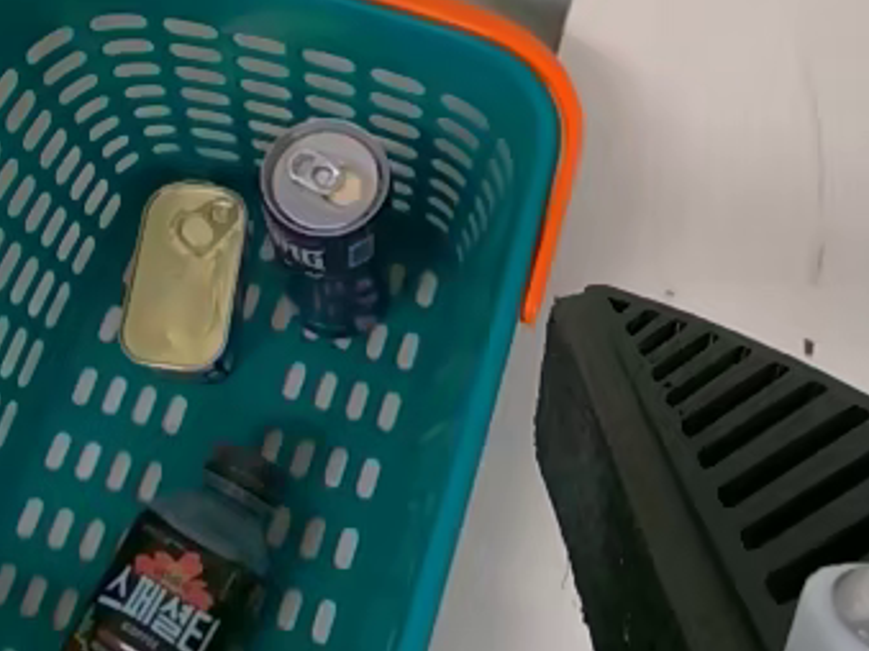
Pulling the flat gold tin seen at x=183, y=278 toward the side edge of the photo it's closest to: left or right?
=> Left
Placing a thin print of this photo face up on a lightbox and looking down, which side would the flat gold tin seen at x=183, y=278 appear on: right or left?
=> Left
